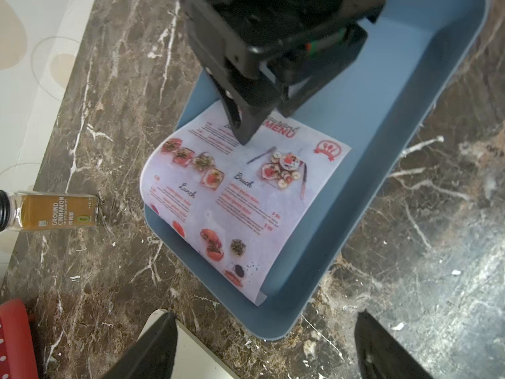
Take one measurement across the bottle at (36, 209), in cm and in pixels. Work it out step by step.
Real size ≈ 4.2 cm
Edges: (36, 192), (36, 229)
Size in pixels = 229 - 192 = 37 px
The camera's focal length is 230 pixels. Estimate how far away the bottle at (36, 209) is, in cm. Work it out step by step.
Distance = focal length × real size / size in pixels = 230 × 4.2 / 37 = 26.1 cm
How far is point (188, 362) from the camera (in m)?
0.24
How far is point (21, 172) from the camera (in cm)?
42.5
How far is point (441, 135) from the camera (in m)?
0.17
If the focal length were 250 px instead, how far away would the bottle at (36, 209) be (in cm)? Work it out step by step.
Distance = focal length × real size / size in pixels = 250 × 4.2 / 37 = 28.4 cm
